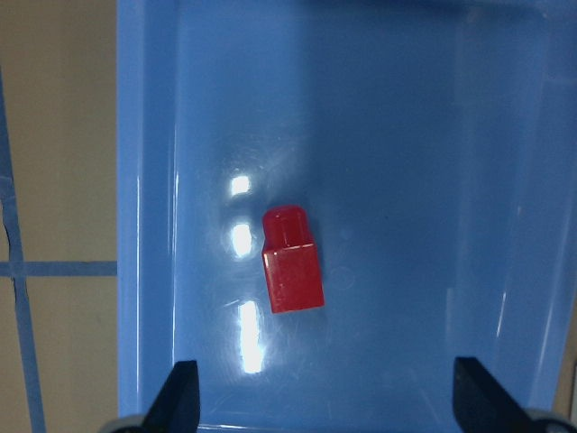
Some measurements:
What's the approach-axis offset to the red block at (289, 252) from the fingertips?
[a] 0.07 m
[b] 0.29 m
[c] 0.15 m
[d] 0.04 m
a

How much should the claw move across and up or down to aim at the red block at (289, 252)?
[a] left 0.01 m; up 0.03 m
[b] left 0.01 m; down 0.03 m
a

